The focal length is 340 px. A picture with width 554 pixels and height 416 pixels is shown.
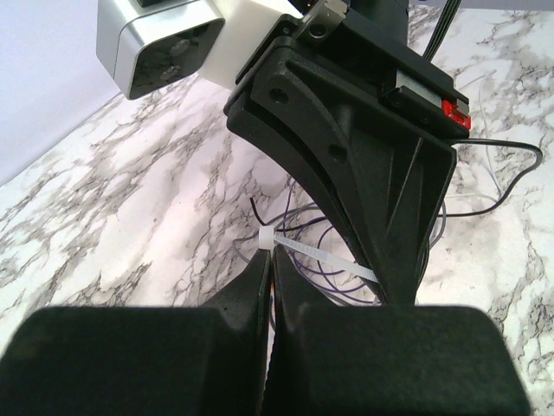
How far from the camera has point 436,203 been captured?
0.527ft

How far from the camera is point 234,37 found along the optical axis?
14.3cm

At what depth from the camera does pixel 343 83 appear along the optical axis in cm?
13.3

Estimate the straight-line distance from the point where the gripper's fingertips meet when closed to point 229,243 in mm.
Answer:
196

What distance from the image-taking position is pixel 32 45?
503 millimetres

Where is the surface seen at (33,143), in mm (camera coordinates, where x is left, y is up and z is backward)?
(395, 107, -545)

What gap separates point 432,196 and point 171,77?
0.439 ft

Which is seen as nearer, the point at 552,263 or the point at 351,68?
the point at 351,68

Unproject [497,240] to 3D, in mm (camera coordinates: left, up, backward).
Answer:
(-185, -26, -282)

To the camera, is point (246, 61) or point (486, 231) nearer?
point (246, 61)

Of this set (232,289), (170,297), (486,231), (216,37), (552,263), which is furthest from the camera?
(170,297)

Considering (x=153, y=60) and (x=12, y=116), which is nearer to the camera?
(x=153, y=60)

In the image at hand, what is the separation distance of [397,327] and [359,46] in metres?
0.129

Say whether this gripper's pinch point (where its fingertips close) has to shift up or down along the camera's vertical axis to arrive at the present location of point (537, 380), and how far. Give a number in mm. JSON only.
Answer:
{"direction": "down", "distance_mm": 94}

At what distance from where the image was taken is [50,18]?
0.509 metres

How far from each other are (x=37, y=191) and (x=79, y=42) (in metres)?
0.261

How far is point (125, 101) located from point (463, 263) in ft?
1.802

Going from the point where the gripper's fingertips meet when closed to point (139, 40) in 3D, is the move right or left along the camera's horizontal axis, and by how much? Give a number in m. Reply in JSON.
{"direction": "left", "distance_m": 0.041}

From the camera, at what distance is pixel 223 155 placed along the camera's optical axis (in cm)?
42.6

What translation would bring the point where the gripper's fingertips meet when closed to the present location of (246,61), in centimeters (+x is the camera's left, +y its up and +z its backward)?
(0.8, 8.5, -0.5)

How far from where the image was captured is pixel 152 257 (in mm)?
352

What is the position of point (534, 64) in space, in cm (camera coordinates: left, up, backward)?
(-30.7, 17.2, -39.9)

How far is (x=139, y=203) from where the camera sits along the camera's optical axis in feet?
1.334

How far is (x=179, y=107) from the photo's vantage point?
519 mm

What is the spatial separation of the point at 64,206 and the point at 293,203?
304 mm

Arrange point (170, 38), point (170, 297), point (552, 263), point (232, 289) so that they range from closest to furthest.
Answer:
1. point (232, 289)
2. point (170, 38)
3. point (552, 263)
4. point (170, 297)

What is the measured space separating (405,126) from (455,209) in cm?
19.5
